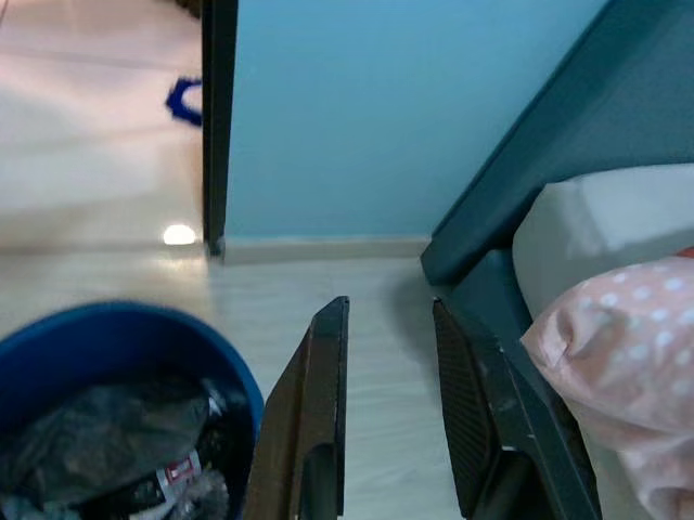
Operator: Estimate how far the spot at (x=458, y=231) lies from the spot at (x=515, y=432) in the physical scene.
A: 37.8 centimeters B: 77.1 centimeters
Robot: B
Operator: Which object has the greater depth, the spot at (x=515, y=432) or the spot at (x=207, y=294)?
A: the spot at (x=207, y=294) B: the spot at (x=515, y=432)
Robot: A
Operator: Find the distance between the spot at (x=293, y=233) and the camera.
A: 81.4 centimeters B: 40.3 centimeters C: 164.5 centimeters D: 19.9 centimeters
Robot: A
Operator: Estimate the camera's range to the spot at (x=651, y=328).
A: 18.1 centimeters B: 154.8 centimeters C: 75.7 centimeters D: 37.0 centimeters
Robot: D
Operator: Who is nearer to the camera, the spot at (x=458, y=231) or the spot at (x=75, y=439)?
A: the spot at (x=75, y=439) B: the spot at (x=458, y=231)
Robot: A
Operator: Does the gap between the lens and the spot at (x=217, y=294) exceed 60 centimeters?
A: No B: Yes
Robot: B
